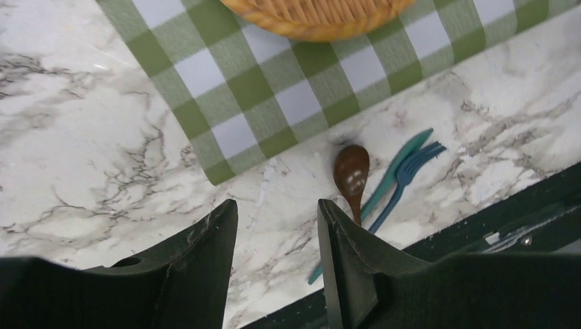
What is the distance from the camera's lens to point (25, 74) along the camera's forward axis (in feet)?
0.600

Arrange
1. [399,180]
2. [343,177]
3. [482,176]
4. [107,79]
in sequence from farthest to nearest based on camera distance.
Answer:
1. [482,176]
2. [399,180]
3. [343,177]
4. [107,79]

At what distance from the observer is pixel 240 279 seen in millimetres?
291

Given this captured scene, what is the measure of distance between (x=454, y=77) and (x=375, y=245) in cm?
20.8

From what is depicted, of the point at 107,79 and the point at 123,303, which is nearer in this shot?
the point at 123,303

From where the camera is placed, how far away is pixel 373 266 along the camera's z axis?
68 mm

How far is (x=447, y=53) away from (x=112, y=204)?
10.79 inches

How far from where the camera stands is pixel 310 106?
0.206m

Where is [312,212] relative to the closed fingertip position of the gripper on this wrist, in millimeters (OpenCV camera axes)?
(25, 21, 122)

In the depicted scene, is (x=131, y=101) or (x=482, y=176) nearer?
(x=131, y=101)

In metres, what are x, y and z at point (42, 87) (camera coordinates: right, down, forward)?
(-0.160, -0.051, 0.188)

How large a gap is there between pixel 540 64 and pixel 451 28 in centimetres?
10.8

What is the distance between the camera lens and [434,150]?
255 mm

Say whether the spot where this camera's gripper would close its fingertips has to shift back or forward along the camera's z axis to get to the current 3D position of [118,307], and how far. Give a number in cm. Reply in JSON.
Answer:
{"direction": "back", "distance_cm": 9.9}

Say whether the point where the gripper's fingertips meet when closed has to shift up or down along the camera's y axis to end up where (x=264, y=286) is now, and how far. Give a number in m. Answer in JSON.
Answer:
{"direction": "down", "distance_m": 0.102}

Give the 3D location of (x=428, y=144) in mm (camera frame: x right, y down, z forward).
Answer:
(119, -21, 261)

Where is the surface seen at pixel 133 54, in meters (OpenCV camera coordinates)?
(-0.101, -0.072, 0.186)

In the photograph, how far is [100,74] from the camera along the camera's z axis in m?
0.190

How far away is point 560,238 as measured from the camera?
0.351 m

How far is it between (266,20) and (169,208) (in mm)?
163

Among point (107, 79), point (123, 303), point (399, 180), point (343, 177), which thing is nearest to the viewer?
point (123, 303)

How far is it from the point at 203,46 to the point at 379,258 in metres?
0.175

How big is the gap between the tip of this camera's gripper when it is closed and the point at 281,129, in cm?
7.3

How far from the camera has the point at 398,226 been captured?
29.9cm

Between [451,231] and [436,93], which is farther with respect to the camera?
[451,231]

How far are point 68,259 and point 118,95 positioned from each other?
0.152 m

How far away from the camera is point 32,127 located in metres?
0.197
